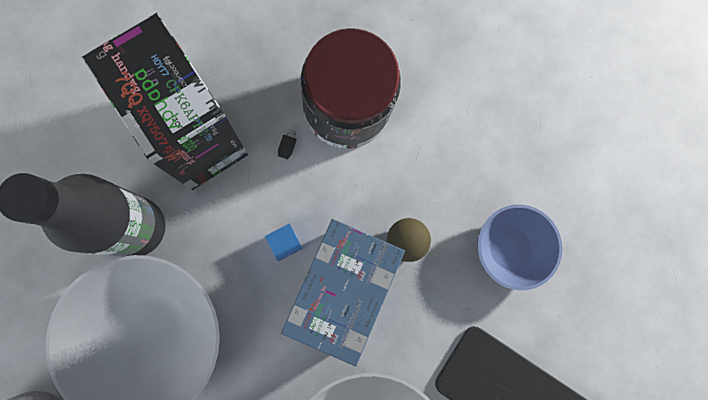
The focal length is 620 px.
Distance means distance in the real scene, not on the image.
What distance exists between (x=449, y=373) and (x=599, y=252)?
19.7cm

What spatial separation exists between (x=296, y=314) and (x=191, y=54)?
31.5 centimetres

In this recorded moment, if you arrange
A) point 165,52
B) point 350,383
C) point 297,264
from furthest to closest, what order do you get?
point 297,264
point 350,383
point 165,52

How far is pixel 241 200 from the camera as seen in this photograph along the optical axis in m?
0.613

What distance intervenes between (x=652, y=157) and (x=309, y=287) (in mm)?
406

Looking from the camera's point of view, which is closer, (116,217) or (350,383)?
(116,217)

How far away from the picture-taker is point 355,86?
1.712ft

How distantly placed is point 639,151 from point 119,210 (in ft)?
1.677

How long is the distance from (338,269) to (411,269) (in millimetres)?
166

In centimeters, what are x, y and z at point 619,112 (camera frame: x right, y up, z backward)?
(27.9, 9.2, -64.6)

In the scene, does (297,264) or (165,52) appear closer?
(165,52)

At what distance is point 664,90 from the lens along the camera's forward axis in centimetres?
65.2

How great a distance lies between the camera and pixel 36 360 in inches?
22.96

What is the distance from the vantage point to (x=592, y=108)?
0.645m

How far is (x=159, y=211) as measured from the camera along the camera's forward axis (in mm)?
593

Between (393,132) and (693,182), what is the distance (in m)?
0.319

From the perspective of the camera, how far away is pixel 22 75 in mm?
615

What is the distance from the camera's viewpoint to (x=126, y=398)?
56.9 centimetres

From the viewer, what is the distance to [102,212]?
0.449 meters

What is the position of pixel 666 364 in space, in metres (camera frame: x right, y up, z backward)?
(0.313, -0.165, -0.617)

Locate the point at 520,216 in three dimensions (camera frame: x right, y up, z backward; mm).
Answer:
(165, -16, -611)

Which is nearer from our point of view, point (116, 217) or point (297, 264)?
point (116, 217)

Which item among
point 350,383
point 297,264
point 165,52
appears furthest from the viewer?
point 297,264
